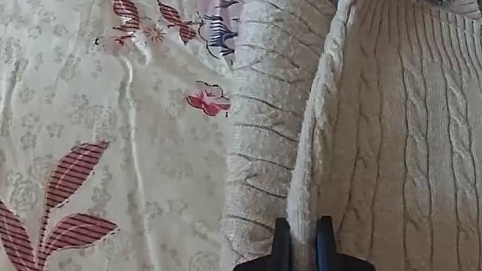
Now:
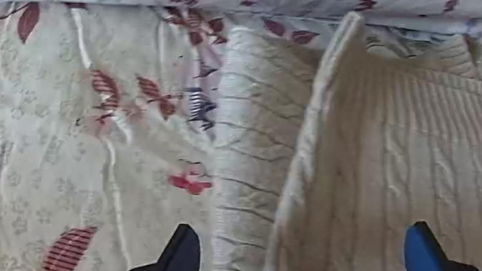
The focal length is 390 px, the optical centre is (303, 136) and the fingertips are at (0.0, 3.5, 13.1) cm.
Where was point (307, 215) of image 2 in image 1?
[324, 134]
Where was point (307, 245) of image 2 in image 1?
[328, 160]
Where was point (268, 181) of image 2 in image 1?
[287, 101]
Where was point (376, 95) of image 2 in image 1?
[395, 25]
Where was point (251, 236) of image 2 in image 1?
[267, 153]
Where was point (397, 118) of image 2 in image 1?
[412, 55]
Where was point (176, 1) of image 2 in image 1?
out of view
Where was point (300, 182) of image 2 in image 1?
[321, 99]
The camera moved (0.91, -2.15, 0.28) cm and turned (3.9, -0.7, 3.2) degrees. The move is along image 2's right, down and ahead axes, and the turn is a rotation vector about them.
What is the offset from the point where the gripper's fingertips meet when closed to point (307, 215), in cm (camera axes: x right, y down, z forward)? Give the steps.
In image 1: (324, 134)
Lens distortion: small
With the camera's turn undone = (324, 134) rotated by (-3.9, 0.7, -3.2) degrees = (329, 159)
Parallax in y = 159 - 215 = -56 px
Pixels from centre = 159 - 136 = 23 px
Depth = (focal length * move down - pixels from centre * move ahead) / parallax = (390 * (-2.15) - 23 * 0.28) / (-56) = (-838.5 - 6.44) / (-56) = -844.94 / (-56) = 15.1 cm
Right of the camera = (x - centre x) * depth / focal length = (307 - 303) * 15.1 / 390 = 0.2 cm
Down from the camera = (y - centre y) * depth / focal length = (215 - 136) * 15.1 / 390 = 3.1 cm
Offset = (right, down, depth) - fingertips = (0.2, 3.1, 15.1) - (0.0, 3.5, 13.1) = (0.2, -0.4, 2.0) cm
If I closed now, would that point be between the fingertips? no
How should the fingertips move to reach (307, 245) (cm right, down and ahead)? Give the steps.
In image 1: (328, 160)
Lens distortion: small
With the camera's turn undone = (328, 160) rotated by (-3.9, 0.7, -3.2) degrees = (335, 185)
Parallax in y = 185 - 245 = -60 px
Pixels from centre = 185 - 136 = 49 px
Depth = (focal length * move down - pixels from centre * move ahead) / parallax = (390 * (-2.15) - 49 * 0.28) / (-60) = (-838.5 - 13.72) / (-60) = -852.22 / (-60) = 14.2 cm
Right of the camera = (x - centre x) * depth / focal length = (307 - 303) * 14.2 / 390 = 0.1 cm
Down from the camera = (y - centre y) * depth / focal length = (245 - 136) * 14.2 / 390 = 4.0 cm
Offset = (right, down, depth) - fingertips = (0.1, 4.0, 14.2) - (0.0, 3.5, 13.1) = (0.1, 0.5, 1.1) cm
If I closed now, would that point be between the fingertips? maybe
